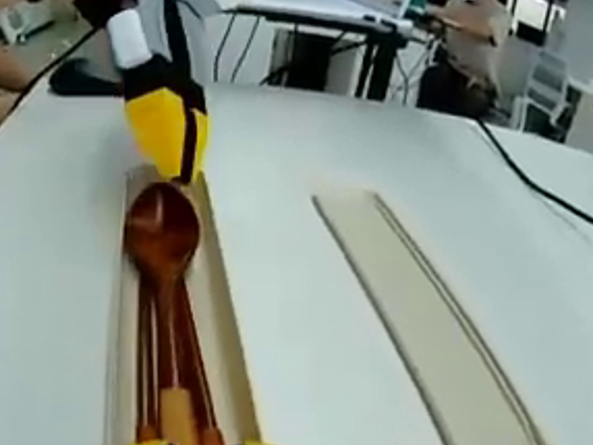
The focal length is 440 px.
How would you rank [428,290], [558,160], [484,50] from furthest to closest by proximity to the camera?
1. [484,50]
2. [558,160]
3. [428,290]

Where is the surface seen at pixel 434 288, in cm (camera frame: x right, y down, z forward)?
(8.9, 4.1, 26.7)

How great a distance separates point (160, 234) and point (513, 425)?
210 millimetres

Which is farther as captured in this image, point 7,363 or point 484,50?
point 484,50

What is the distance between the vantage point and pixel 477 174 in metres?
0.455

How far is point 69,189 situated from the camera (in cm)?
27.1

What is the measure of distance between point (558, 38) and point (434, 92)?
12.774 ft

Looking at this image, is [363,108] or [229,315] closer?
[229,315]

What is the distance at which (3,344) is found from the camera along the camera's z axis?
0.519 ft

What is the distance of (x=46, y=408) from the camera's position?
0.141 meters

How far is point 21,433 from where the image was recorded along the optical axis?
12.8 centimetres

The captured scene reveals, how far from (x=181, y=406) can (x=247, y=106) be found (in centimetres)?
37.8

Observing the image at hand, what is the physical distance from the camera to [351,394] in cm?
18.7

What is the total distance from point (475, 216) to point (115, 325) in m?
0.311

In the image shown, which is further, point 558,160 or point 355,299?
point 558,160

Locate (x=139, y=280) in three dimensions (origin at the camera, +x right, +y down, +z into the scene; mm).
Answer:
(-80, 30, 213)

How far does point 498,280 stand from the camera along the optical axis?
292 mm

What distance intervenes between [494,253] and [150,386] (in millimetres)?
274

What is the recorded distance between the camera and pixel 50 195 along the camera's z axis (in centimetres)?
26.0

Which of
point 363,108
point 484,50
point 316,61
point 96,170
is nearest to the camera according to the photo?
point 96,170

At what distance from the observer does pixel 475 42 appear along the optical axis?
195.3 cm

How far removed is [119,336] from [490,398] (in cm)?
19.0

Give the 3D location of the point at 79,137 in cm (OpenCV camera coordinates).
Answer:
(-18.4, -7.7, 33.9)
